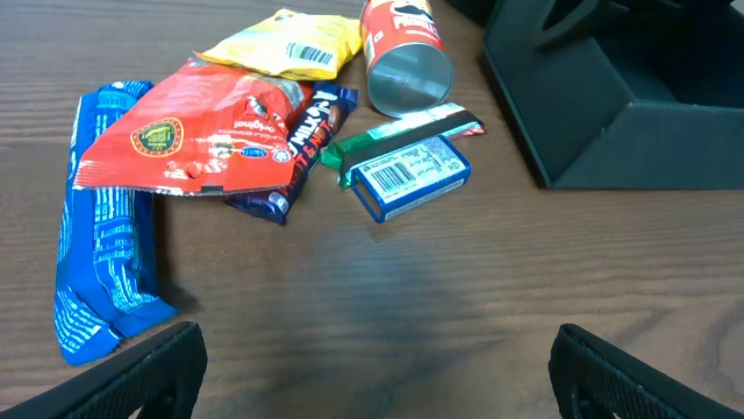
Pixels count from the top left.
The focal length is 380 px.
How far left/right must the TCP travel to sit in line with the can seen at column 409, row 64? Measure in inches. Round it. The sideways correction needed to align the end effector with the can seen at column 409, row 64 is 1 in to the right.
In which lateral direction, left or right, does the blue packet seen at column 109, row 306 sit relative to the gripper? Horizontally, the blue packet seen at column 109, row 306 is offset from the gripper to the left.
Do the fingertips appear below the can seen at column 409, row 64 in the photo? Yes.
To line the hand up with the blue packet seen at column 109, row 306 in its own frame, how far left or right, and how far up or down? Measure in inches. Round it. Aligning the claw with the blue packet seen at column 109, row 306 in the gripper's own frame takes 5 in to the left and 2 in down.
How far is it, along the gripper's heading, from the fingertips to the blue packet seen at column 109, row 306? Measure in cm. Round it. Ignoring sideways offset, the blue packet seen at column 109, row 306 is ahead of the fingertips along the gripper's pointing direction by 7 cm.
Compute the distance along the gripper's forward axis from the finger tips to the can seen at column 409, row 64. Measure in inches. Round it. Along where the gripper points, the separation between its tips and the can seen at column 409, row 64 is 9 in.
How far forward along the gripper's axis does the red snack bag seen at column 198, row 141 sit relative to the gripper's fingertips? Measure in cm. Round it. Only counting the approach direction, the red snack bag seen at column 198, row 141 is forward of the fingertip plane by 14 cm.
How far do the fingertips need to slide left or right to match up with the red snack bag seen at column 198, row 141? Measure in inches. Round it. Compared with the fingertips, the red snack bag seen at column 198, row 141 sits off to the side by 4 in to the left.
